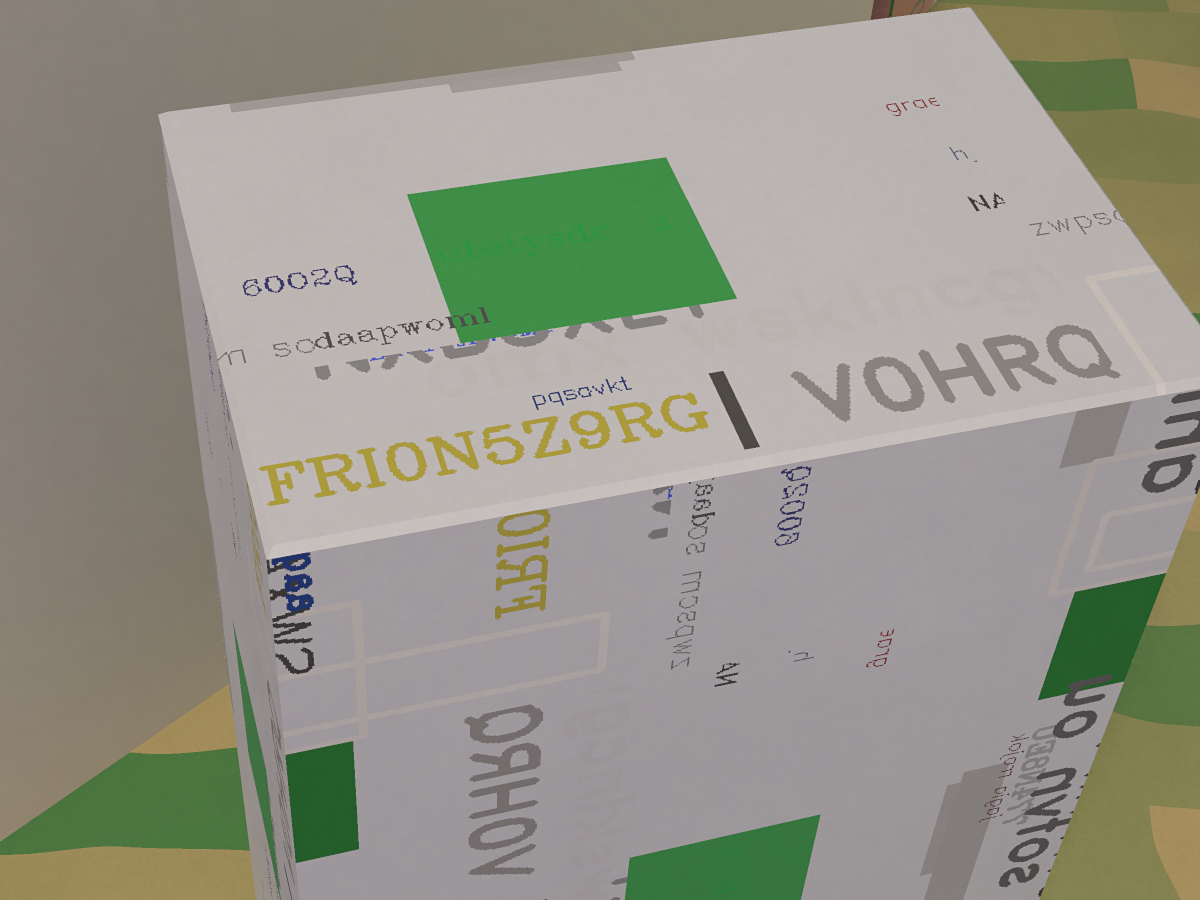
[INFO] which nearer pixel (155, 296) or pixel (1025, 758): pixel (1025, 758)
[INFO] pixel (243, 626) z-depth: 223 millimetres
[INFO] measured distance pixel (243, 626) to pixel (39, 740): 117 millimetres
